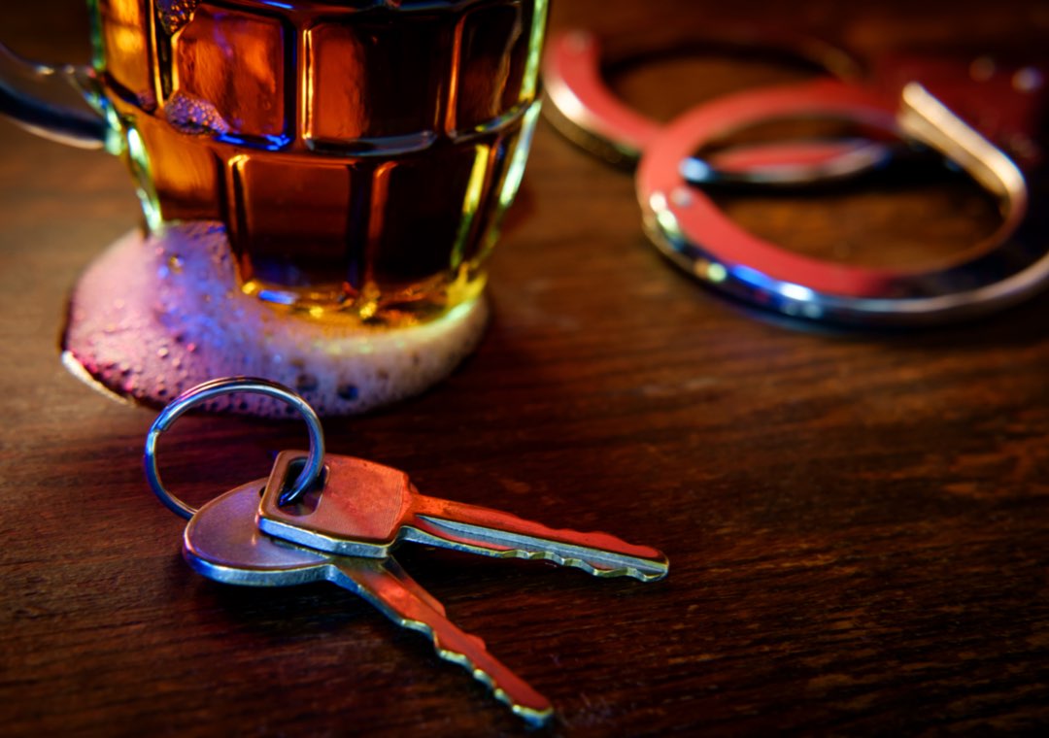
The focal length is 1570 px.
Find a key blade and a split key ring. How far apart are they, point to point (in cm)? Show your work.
Key blade: pixel (528, 541), depth ≈ 20.8 cm
Split key ring: pixel (231, 389), depth ≈ 20.1 cm
Offset across the image ≈ 4.3 cm
Depth offset = 20.8 - 20.1 = 0.7 cm
Total distance = √(offset across the image² + depth offset²) = √(4.3² + 0.7²) = 4.4 cm
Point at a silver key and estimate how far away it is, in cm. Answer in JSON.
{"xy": [416, 517], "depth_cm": 20.7}
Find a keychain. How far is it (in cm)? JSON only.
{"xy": [367, 537], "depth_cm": 20.2}
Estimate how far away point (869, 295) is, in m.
0.268
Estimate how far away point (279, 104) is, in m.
0.213
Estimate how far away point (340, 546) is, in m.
0.200
